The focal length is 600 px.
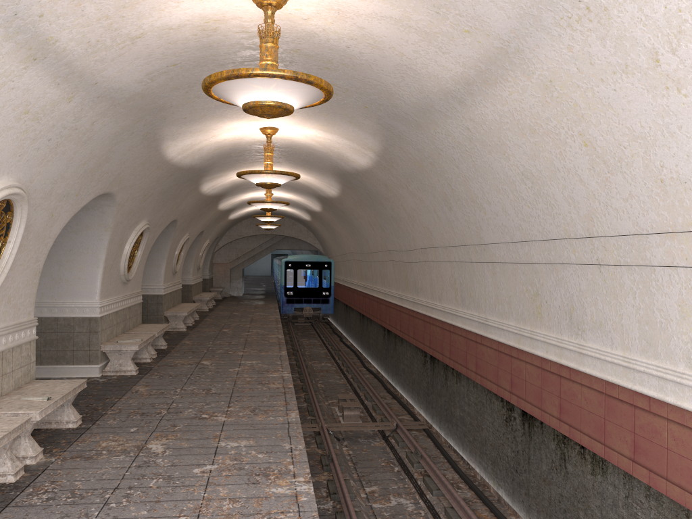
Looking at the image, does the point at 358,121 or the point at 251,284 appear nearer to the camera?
the point at 358,121

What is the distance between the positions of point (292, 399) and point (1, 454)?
385cm

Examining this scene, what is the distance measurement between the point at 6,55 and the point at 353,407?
8.68 meters

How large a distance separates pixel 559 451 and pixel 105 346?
7.19 m

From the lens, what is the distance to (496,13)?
3.99 m

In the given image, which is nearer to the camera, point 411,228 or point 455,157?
point 455,157

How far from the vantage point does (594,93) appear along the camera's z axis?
3968mm

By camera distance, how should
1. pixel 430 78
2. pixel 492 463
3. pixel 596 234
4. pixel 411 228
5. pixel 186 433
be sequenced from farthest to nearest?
pixel 411 228 > pixel 492 463 > pixel 186 433 > pixel 430 78 > pixel 596 234

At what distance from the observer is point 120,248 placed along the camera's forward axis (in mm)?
10536

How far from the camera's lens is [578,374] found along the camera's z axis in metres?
5.55

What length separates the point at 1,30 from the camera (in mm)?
3791

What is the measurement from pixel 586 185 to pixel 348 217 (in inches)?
459

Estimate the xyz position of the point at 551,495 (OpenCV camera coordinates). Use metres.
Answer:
(2.15, 2.46, 6.25)

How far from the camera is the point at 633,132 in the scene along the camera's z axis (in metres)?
3.89

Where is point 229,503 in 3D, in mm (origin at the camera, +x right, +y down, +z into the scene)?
(-935, 1954, 4807)

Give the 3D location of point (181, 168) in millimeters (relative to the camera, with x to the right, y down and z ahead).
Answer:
(-2878, -1590, 10480)

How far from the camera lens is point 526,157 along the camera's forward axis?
17.6 feet

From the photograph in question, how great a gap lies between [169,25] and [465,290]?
17.8ft

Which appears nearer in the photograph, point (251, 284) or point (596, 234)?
point (596, 234)

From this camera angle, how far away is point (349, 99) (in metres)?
7.12

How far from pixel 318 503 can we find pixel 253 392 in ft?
6.64

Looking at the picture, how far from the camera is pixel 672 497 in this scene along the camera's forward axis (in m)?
4.24

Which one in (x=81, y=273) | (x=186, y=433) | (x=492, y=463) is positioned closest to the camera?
(x=186, y=433)
